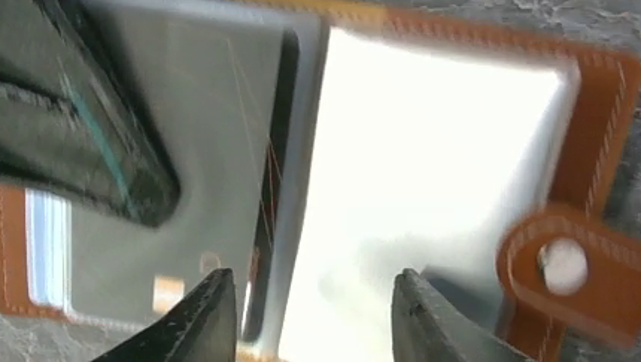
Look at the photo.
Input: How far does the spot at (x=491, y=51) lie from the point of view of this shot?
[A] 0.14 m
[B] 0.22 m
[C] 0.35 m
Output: [A]
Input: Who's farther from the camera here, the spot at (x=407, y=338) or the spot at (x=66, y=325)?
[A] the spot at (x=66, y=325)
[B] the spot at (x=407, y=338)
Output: [A]
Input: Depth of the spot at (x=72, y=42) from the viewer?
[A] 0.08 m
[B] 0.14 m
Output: [B]
